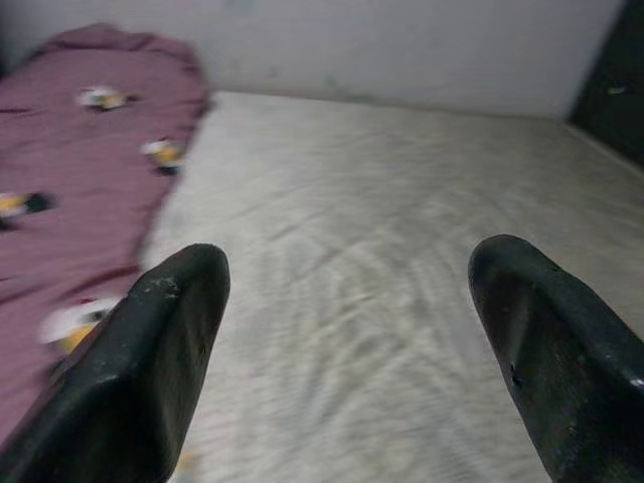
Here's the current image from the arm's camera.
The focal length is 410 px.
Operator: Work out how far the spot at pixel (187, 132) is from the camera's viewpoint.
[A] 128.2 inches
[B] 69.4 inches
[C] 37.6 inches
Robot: [C]
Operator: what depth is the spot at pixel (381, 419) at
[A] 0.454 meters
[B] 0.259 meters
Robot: [A]
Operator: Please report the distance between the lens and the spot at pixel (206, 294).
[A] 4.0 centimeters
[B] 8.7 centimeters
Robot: [B]
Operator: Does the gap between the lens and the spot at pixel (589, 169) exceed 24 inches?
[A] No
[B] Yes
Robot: [B]
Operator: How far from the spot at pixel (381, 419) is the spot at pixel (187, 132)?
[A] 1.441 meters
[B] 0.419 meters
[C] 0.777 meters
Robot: [C]
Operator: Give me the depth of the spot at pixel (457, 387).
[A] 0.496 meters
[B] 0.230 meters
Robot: [A]
